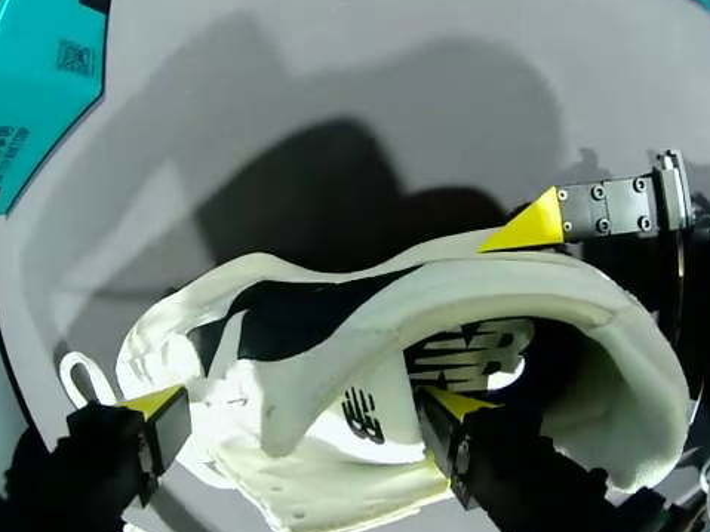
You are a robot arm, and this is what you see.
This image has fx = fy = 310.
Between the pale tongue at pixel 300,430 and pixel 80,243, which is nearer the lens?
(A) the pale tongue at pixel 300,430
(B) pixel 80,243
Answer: (A)
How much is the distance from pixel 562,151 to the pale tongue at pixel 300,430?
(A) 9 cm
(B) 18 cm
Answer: (B)
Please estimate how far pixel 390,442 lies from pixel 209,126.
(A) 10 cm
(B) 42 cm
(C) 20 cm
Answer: (C)
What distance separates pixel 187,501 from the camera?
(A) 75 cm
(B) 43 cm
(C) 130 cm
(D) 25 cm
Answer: (D)
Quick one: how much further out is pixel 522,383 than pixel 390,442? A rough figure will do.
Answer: 2 cm
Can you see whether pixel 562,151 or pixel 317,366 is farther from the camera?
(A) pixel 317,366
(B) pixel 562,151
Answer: (B)
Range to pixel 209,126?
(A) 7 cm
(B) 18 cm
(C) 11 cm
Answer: (B)
